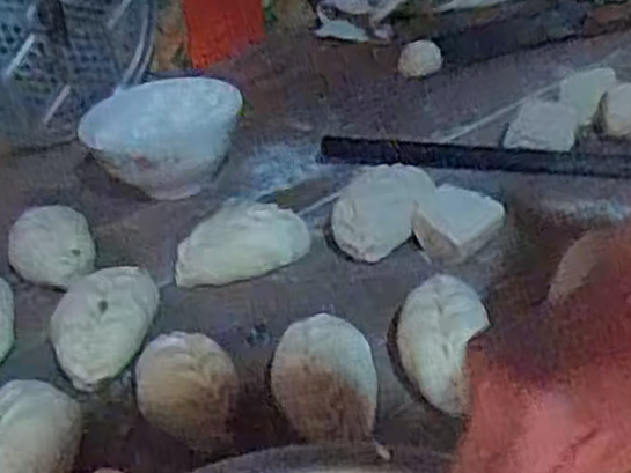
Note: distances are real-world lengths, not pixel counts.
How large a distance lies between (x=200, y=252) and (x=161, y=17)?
0.495 metres

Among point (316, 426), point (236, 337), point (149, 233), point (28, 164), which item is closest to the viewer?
point (316, 426)

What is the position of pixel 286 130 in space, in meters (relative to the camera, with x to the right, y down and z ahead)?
(-0.030, -0.112, 0.948)

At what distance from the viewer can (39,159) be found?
3.303 feet

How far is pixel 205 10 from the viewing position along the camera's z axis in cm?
115.5

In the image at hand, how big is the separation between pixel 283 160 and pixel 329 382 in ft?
1.178

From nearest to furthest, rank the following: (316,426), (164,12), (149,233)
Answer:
1. (316,426)
2. (149,233)
3. (164,12)

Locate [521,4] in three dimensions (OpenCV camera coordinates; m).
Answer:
(0.256, -0.290, 1.127)

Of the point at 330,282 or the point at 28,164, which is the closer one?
the point at 330,282

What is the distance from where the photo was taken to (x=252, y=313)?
2.367 feet

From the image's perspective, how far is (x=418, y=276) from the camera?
2.365ft

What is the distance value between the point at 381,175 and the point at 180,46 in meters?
0.495

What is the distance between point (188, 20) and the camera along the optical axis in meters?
1.161

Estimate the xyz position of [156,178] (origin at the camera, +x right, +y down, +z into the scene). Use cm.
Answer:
(-14.8, -5.4, 84.0)

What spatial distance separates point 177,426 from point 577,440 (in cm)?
30.6

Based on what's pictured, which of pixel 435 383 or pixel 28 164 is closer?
pixel 435 383

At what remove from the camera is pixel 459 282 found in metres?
0.644

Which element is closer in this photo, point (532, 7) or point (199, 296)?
point (199, 296)

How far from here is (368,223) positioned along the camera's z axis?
28.90 inches

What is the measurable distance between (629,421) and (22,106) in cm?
79.9

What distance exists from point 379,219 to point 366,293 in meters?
0.061

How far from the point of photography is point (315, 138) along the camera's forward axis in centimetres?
95.2

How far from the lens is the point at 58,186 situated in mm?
1038
